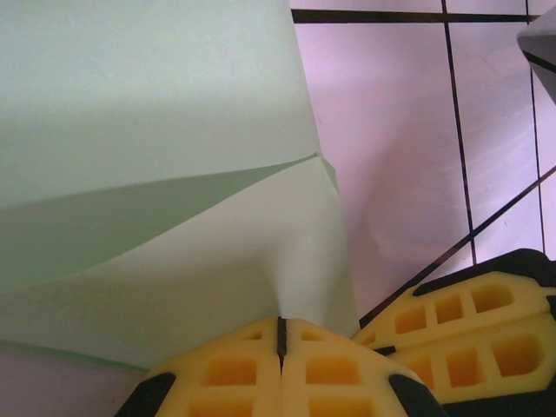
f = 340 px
**Question:** Along the viewing direction, how far away is the spot at pixel (x=371, y=372) in meters?
**Answer:** 0.064 m

**Question:** What distance separates the spot at pixel (x=76, y=255) from the camera in meters?
**Answer:** 0.064 m

**Question:** depth check: the spot at pixel (x=217, y=38) beyond the spot at pixel (x=44, y=231)? (Y/N)
**Answer:** Y

**Question:** Distance of the spot at pixel (x=217, y=38) relative to the spot at pixel (x=119, y=350) in meters?
**Answer:** 0.073 m

**Question:** Report the point-to-point distance between the spot at pixel (x=44, y=231) and the spot at pixel (x=289, y=350). Report lengths in meters.
**Answer:** 0.053 m

**Question:** What's the depth to the spot at pixel (x=297, y=228) in meters?
**Answer:** 0.098 m

